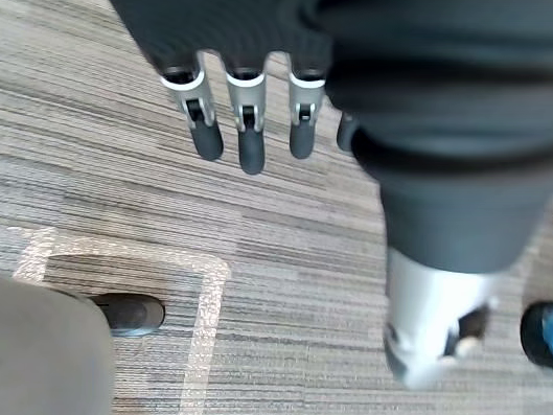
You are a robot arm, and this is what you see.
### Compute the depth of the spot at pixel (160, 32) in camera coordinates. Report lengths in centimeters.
7.5

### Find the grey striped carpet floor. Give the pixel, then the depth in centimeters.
(66, 150), 53.0 cm

